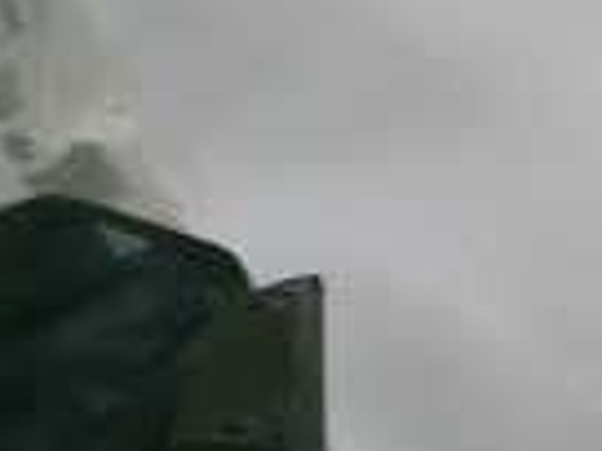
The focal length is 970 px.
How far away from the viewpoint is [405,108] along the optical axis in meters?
0.337

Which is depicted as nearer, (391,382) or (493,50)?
(391,382)

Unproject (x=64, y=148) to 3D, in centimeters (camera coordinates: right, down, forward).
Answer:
(-6.9, -2.2, 29.8)

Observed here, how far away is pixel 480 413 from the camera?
0.234m

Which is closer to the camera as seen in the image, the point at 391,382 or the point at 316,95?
the point at 391,382

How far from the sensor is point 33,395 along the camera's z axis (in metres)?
0.163

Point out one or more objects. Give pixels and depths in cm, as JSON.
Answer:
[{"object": "jar", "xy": [2, 391], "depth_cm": 16.5}]

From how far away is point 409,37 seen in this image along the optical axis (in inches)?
14.51

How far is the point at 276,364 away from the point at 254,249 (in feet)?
0.723

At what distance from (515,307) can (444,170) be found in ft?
0.214

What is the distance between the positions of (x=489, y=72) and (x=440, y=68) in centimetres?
1.9

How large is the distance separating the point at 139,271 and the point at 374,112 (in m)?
0.175

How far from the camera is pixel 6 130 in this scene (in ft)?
0.936

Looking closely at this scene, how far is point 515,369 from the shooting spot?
0.789 ft

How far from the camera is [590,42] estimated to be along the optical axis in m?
0.332

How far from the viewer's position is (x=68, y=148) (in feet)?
0.980

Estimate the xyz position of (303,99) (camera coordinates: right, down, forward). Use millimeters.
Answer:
(2, -45, 358)
